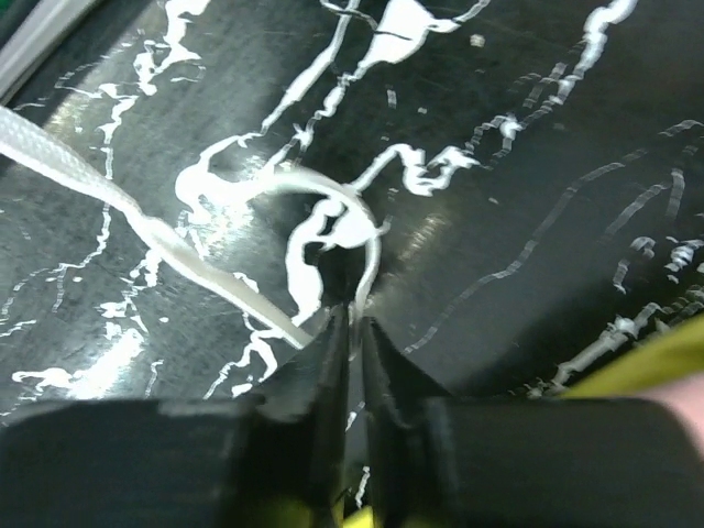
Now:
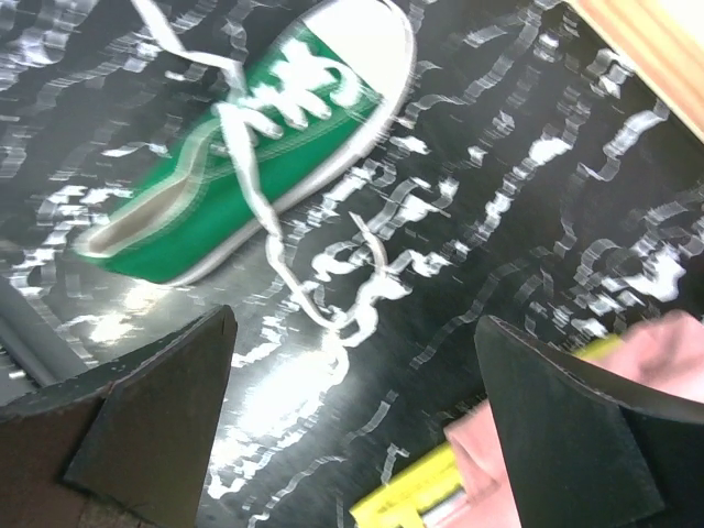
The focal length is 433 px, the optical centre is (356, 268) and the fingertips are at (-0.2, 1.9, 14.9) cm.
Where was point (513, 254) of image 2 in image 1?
[620, 136]
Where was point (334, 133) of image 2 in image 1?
out of view
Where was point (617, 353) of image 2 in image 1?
out of view
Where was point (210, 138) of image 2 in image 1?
out of view
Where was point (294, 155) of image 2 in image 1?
out of view
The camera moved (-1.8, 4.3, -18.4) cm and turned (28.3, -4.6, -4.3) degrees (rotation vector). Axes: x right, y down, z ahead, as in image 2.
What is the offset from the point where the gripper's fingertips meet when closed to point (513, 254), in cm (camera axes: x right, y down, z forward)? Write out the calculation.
In image 1: (620, 136)
Lens distortion: small
With the camera's turn undone = (620, 136) rotated by (-28.3, 4.6, 4.3) degrees = (668, 376)
Shift in x = 668 - 513 = 155 px
Pixels from centre = 668 - 356 = 312 px
Depth = (focal length · move right - pixels from centre · move ahead) / shift = (433 · (-1.8) - 312 · (-18.4)) / 155 = (-779.4 - (-5740.8)) / 155 = 4961.4 / 155 = 32.0 cm
Right of the camera = (x - centre x) · depth / focal length = (513 - 356) · 32.0 / 433 = 11.6 cm
Down from the camera = (y - centre y) · depth / focal length = (254 - 268) · 32.0 / 433 = -1.0 cm
From the fingertips = (right, down, depth) - fingertips = (11.6, -1.0, 32.0) - (-0.2, 1.9, 14.9) = (11.8, -2.9, 17.1) cm
Between the fingers? no
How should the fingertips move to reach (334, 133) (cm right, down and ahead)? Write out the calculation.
In image 1: out of view, so can't triangulate
Depth by eye ≈ 29.3 cm
Right of the camera = (x - centre x) · depth / focal length = (334 - 356) · 29.3 / 433 = -1.5 cm
Down from the camera = (y - centre y) · depth / focal length = (133 - 268) · 29.3 / 433 = -9.1 cm
From the fingertips = (right, down, depth) - fingertips = (-1.5, -9.1, 29.3) - (-0.2, 1.9, 14.9) = (-1.3, -11.0, 14.4) cm
Between the fingers? no
